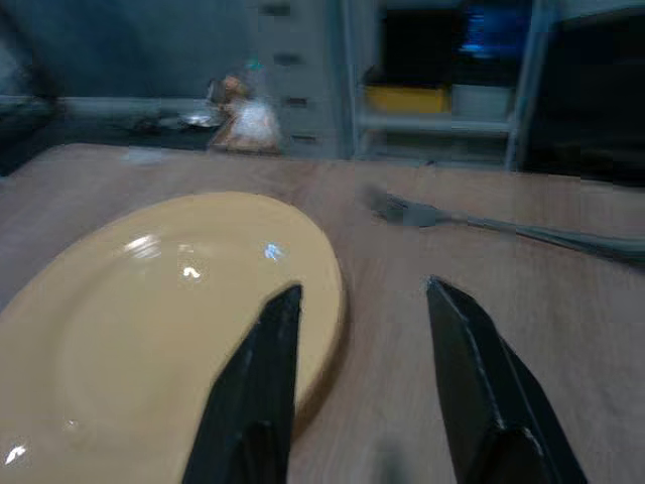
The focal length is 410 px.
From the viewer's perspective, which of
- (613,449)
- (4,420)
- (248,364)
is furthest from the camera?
(4,420)

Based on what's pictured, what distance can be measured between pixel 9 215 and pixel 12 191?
42 mm

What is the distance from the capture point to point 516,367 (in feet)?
0.252

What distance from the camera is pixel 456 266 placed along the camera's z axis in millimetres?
218

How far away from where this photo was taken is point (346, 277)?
0.738 feet

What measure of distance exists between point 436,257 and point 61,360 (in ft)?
0.677

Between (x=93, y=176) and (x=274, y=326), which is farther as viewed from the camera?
(x=93, y=176)

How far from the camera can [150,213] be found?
274 mm

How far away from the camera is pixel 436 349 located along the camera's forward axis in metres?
0.097

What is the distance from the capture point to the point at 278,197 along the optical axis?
0.290 meters

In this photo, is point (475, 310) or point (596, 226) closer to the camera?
point (475, 310)

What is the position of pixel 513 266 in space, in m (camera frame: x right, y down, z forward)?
(0.096, 0.014, 0.213)

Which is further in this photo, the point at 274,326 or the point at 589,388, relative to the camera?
the point at 589,388

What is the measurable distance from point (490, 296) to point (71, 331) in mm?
226

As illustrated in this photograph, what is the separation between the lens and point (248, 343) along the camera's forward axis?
81 millimetres

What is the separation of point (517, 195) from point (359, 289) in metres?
0.117

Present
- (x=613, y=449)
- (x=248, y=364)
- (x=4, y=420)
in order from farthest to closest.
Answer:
(x=4, y=420)
(x=613, y=449)
(x=248, y=364)

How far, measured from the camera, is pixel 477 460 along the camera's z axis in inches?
2.86

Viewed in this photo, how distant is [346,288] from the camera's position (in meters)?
0.211

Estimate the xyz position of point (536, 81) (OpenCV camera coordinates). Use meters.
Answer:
(0.578, -0.440, 1.134)

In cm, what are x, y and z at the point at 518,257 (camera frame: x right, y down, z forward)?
(10.1, 0.9, 21.7)

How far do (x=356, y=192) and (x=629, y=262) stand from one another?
15.6cm

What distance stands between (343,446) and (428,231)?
0.127 meters
